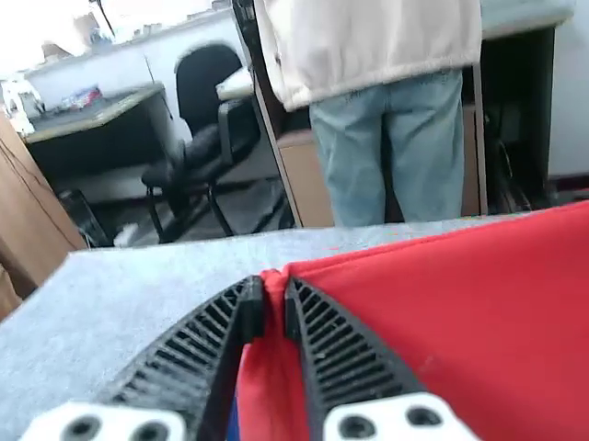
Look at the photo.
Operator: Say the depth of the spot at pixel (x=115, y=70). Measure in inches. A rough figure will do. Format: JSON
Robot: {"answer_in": 81}
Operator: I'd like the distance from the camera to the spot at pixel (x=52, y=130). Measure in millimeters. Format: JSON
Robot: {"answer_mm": 1758}
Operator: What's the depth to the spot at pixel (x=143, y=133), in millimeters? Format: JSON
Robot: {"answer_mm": 2010}
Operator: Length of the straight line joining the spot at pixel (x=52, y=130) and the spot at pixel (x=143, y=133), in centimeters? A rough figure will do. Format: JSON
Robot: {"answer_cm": 39}
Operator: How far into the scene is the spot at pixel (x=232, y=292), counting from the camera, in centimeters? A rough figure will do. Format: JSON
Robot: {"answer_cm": 12}
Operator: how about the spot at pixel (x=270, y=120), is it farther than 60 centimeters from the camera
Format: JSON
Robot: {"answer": true}
